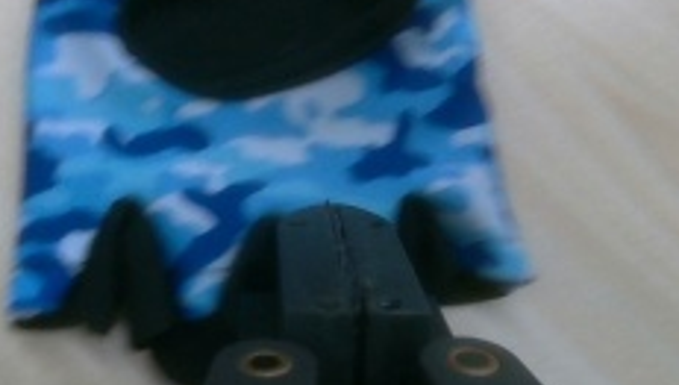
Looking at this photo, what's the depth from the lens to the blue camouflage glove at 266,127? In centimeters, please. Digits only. 11.0
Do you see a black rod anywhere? Nope.
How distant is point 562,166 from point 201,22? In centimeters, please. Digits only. 8.0
